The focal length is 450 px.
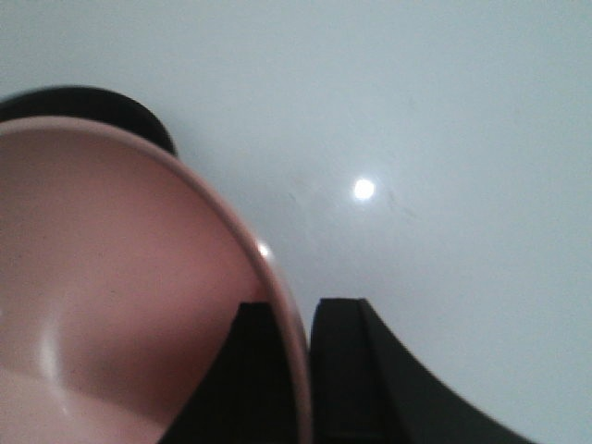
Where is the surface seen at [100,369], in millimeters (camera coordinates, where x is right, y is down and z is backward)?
(-64, 52, -152)

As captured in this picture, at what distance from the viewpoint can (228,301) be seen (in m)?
0.14

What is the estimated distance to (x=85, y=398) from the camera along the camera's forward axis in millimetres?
152

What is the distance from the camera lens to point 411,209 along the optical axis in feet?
1.16

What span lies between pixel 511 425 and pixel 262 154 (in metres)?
0.26

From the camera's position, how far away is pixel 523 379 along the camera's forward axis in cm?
29.6

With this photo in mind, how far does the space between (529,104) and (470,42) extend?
0.08 metres

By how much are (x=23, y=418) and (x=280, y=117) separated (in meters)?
0.30

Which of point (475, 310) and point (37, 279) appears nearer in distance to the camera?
point (37, 279)

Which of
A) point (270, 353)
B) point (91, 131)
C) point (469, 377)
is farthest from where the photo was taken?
point (469, 377)

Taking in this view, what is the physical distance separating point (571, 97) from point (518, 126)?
5.9cm

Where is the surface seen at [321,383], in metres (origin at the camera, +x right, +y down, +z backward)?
(0.005, 0.032, -0.085)

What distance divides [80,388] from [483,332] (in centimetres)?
25.4

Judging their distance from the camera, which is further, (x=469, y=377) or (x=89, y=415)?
(x=469, y=377)

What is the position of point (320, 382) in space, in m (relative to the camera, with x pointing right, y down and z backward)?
(0.005, 0.032, -0.085)

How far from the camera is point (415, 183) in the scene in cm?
36.3

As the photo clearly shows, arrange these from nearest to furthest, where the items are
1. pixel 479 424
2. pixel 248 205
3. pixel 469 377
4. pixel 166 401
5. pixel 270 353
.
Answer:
pixel 479 424, pixel 270 353, pixel 166 401, pixel 469 377, pixel 248 205

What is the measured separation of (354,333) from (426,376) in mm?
18

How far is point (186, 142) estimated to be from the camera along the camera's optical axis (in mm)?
385

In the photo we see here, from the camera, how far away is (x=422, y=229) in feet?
1.13

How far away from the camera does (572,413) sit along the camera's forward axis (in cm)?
28.6

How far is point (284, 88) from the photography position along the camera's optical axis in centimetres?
41.1

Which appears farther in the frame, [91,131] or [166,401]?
[166,401]
